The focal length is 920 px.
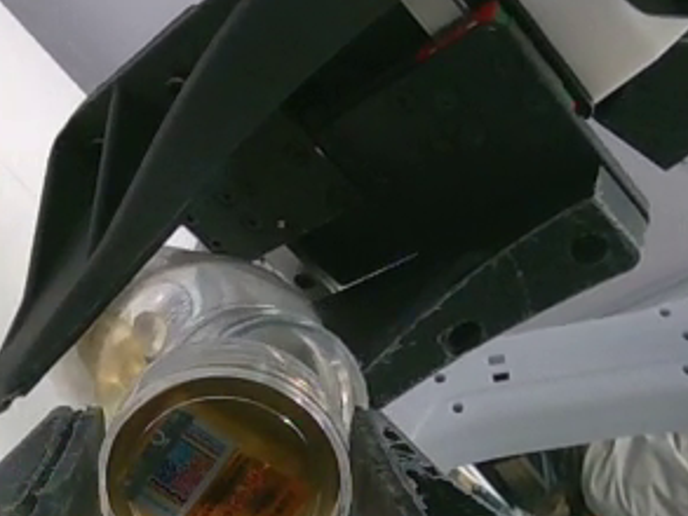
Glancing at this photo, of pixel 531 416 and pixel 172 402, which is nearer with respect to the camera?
pixel 172 402

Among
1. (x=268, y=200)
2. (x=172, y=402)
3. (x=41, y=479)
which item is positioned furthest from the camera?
(x=268, y=200)

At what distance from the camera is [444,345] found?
20.9 centimetres

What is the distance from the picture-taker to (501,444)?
1.495ft

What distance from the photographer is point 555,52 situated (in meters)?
0.20

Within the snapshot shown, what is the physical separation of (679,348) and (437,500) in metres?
0.39

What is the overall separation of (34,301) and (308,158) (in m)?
0.07

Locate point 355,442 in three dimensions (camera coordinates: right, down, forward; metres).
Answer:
(0.002, 0.026, 0.132)

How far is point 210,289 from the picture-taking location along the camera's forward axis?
173mm

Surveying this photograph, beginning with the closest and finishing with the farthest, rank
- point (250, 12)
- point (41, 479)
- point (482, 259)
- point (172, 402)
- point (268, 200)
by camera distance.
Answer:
point (41, 479) < point (172, 402) < point (250, 12) < point (482, 259) < point (268, 200)

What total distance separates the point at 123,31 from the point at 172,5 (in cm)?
4.3

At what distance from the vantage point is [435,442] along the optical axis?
445 mm

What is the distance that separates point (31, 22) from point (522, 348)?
0.45 m

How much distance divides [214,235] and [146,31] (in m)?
0.49

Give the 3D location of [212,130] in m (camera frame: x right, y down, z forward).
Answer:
(-0.026, -0.025, 0.180)

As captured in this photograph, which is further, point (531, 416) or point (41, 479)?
point (531, 416)

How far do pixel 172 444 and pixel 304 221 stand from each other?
0.11 meters

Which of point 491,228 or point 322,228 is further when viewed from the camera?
point 322,228

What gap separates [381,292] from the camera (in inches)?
8.73

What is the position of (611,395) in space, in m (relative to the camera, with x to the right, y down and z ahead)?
(0.124, 0.065, 0.445)

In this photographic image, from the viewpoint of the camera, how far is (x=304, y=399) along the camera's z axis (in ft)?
0.44

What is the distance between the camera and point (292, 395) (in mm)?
135

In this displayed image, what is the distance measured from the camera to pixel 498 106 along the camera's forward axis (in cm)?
19.9
